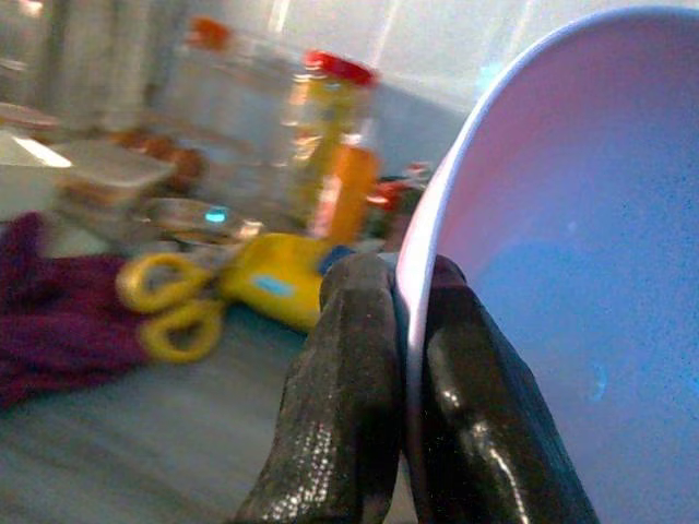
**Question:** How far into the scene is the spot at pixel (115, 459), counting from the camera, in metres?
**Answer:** 0.207 m

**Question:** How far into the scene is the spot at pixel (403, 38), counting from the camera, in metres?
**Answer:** 0.648 m

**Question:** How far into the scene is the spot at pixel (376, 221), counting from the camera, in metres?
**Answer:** 0.530 m

